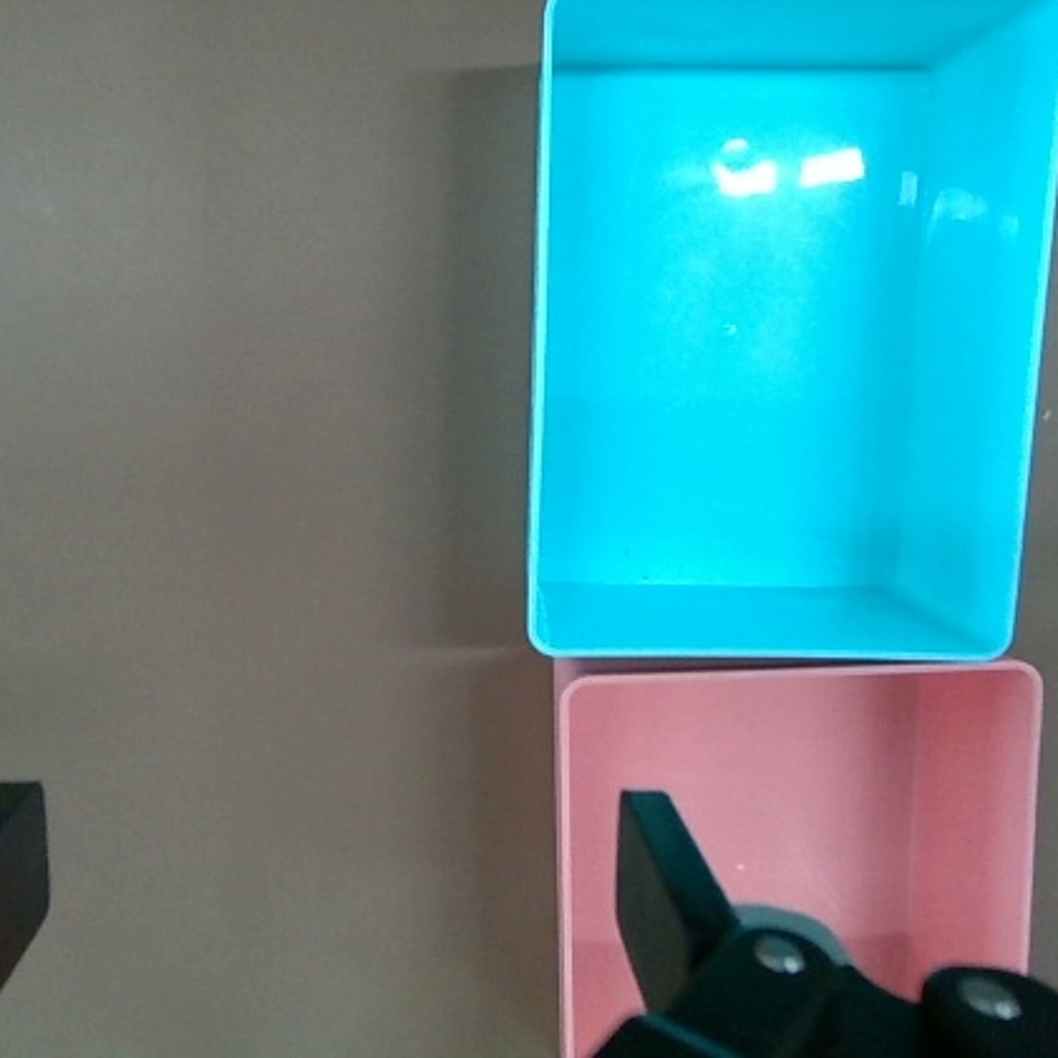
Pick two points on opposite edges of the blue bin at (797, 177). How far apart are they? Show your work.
True size ≈ 24.9 cm
Opposite edges: (537, 311), (1041, 326)
Size in pixels = √((1041 − 537)² + (326 − 311)²) = 504 px
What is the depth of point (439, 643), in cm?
58.8
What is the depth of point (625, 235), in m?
0.55
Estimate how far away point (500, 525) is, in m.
0.58
